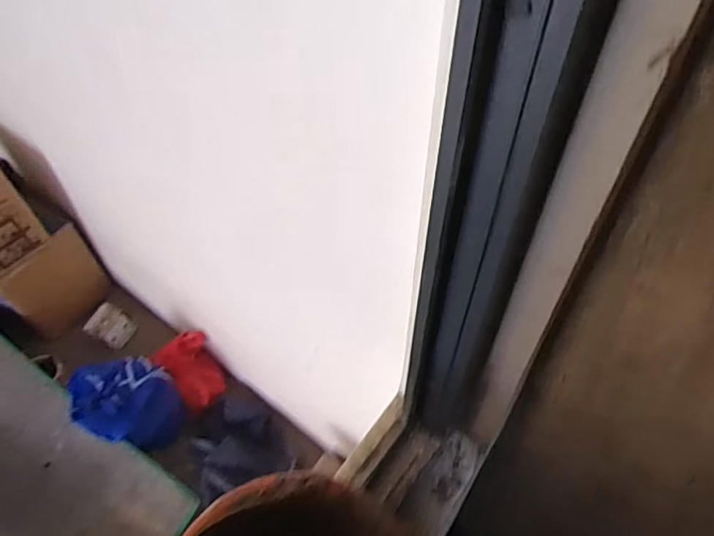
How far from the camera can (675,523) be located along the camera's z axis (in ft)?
2.38

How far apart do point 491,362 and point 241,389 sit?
3.452ft

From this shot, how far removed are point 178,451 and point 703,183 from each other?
52.87 inches

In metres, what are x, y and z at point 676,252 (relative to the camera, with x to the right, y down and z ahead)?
(0.253, -0.012, 0.460)

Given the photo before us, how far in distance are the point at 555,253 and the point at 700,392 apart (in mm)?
202

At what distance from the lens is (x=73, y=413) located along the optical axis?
130.4 centimetres

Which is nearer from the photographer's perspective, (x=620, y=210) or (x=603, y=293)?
(x=620, y=210)

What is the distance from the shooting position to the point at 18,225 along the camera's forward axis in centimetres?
139.7

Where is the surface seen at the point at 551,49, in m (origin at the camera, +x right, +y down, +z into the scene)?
(0.107, -0.121, 0.321)

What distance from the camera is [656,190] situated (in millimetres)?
431

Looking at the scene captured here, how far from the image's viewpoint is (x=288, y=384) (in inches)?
63.46

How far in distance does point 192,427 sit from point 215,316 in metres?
0.35

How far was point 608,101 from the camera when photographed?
1.193ft

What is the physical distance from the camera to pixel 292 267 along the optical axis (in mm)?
1803

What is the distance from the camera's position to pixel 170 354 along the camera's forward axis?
5.085 feet

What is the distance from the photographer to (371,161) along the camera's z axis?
71.90 inches

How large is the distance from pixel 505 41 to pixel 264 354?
1419 mm

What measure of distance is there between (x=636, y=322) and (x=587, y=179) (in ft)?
0.60

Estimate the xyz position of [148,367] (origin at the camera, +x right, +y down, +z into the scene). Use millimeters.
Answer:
(-535, 256, 1485)

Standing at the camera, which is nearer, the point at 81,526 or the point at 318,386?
the point at 81,526

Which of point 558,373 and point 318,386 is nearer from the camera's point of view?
point 558,373

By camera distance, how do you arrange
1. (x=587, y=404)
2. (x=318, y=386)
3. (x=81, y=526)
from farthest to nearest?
(x=318, y=386)
(x=81, y=526)
(x=587, y=404)

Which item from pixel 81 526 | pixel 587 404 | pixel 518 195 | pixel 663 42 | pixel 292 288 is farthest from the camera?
pixel 292 288
